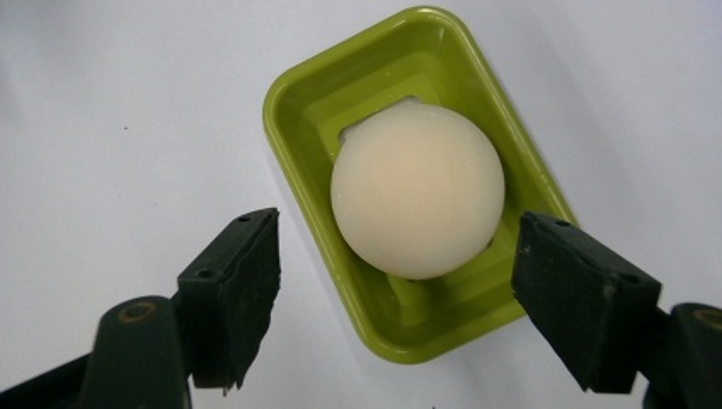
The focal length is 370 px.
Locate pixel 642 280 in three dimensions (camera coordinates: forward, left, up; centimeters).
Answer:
(6.4, -4.9, -1.3)

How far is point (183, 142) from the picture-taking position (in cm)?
19.5

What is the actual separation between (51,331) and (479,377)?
21.9 cm

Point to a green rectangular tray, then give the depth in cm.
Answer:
(303, 103), 16.6 cm

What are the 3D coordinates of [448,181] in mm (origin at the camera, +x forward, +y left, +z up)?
(131, -31, 8)

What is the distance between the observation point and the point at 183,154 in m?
0.194

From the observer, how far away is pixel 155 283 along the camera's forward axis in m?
0.189

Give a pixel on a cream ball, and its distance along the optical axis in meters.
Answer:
[418,201], 0.132 meters

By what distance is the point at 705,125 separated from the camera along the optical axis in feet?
0.546

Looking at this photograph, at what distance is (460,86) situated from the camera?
158mm

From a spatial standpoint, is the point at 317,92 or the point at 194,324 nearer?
the point at 194,324

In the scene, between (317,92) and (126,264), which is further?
(126,264)

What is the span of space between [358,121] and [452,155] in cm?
6.0

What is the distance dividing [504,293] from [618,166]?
0.084 metres

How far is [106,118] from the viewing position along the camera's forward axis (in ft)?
0.662

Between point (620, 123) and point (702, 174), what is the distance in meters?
0.041

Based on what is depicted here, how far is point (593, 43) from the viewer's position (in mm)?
175

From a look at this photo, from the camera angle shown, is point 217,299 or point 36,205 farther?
point 36,205

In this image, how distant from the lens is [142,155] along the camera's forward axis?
0.646ft
